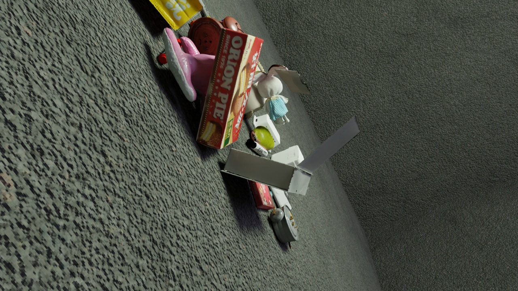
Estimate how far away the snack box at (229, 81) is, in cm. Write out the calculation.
Endpoints: (242, 32), (212, 148)
True size ~ 25.1 cm
Size in pixels = sqrt((242 - 212)**2 + (148 - 32)**2) = 120 px
Focal length ~ 370 px
Depth = focal length * true size / size in pixels = 370 * 25.1 / 120 = 77.4 cm
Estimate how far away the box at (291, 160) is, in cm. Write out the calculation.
Endpoints: (284, 150), (304, 195)
True size ~ 17.0 cm
Size in pixels = sqrt((304 - 284)**2 + (195 - 150)**2) = 49 px
Depth = focal length * true size / size in pixels = 370 * 17.0 / 49 = 128.4 cm
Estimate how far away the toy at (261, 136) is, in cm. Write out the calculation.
Endpoints: (252, 130), (274, 146)
True size ~ 8.8 cm
Size in pixels = sqrt((274 - 252)**2 + (146 - 130)**2) = 27 px
Depth = focal length * true size / size in pixels = 370 * 8.8 / 27 = 120.6 cm
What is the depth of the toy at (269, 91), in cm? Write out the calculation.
Endpoints: (274, 64), (276, 124)
True size ~ 18.6 cm
Size in pixels = sqrt((276 - 274)**2 + (124 - 64)**2) = 60 px
Depth = focal length * true size / size in pixels = 370 * 18.6 / 60 = 114.7 cm
